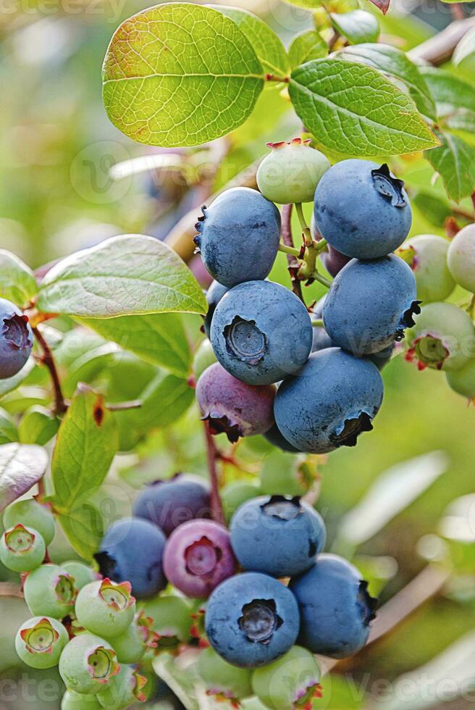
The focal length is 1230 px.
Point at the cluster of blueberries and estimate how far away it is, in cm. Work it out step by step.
Position in the image: (282, 329)
Opposite edges: (273, 442), (342, 161)
Apparent size = √((342 − 273)² + (442 − 161)²) = 289 px
Real size ≈ 4.0 cm
Distance = focal length × real size ÷ apparent size = 1230 × 4.0 ÷ 289 = 17.0 cm
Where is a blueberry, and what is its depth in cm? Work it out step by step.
Position in the image: (329, 401)
Opposite edges: (285, 436), (373, 365)
Apparent size = √((373 − 285)² + (436 − 365)²) = 113 px
Real size ≈ 1.6 cm
Distance = focal length × real size ÷ apparent size = 1230 × 1.6 ÷ 113 = 17.4 cm
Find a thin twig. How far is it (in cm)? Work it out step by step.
Position in the image: (213, 477)
Opposite edges: (206, 422), (221, 524)
Apparent size = √((221 − 206)² + (524 − 422)²) = 103 px
Real size ≈ 1.8 cm
Distance = focal length × real size ÷ apparent size = 1230 × 1.8 ÷ 103 = 21.5 cm
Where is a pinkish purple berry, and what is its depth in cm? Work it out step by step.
Position in the image: (234, 403)
Opposite edges: (197, 383), (271, 425)
Apparent size = √((271 − 197)² + (425 − 383)²) = 85 px
Real size ≈ 1.2 cm
Distance = focal length × real size ÷ apparent size = 1230 × 1.2 ÷ 85 = 17.4 cm
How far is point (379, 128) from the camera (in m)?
0.176
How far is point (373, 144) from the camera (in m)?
0.176
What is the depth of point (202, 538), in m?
0.198
